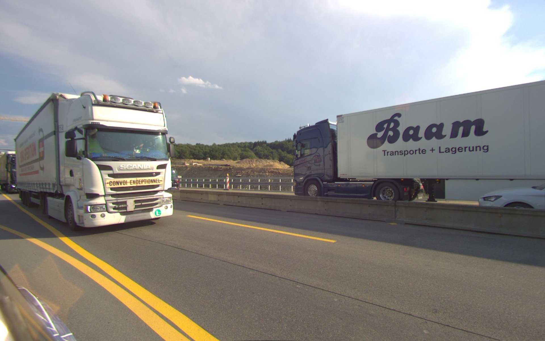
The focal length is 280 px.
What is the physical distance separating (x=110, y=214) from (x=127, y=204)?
49 cm

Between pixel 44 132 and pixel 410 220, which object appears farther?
pixel 44 132

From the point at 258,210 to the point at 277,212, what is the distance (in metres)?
1.10

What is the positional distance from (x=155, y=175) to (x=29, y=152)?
8414mm

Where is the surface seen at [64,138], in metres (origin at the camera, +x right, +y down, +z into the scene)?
(-6.10, -0.91, 8.49)

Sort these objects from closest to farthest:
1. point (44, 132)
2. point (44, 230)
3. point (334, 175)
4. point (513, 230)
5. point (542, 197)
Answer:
point (513, 230), point (542, 197), point (44, 230), point (44, 132), point (334, 175)

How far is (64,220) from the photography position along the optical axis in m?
8.56

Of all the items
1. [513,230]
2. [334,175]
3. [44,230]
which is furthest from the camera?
[334,175]

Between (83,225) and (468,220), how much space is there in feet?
31.3

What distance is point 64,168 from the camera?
26.8 feet

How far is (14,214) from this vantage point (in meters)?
12.1

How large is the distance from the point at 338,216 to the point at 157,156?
19.6ft

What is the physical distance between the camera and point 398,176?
37.2 ft

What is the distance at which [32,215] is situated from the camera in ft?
38.4

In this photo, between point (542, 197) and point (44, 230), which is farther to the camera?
point (44, 230)

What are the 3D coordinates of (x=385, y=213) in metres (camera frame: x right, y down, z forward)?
(3.31, 1.20, 8.01)

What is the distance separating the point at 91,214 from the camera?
7.26m

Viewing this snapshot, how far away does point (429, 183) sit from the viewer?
10.7 metres

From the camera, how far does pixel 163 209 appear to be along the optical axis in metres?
8.60

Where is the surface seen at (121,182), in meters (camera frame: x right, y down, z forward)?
(-4.01, 0.34, 7.75)

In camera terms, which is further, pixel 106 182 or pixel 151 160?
pixel 151 160

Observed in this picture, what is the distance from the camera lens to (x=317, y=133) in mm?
14130

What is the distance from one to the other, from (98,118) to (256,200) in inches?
248
